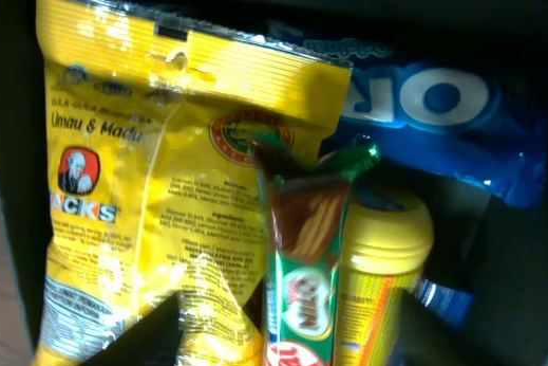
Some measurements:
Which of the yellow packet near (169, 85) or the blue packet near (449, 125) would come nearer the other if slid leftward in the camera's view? the blue packet
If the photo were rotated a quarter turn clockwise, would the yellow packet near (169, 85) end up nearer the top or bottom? top
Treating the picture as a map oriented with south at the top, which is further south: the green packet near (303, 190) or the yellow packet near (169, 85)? the yellow packet
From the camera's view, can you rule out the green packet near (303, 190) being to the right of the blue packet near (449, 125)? yes
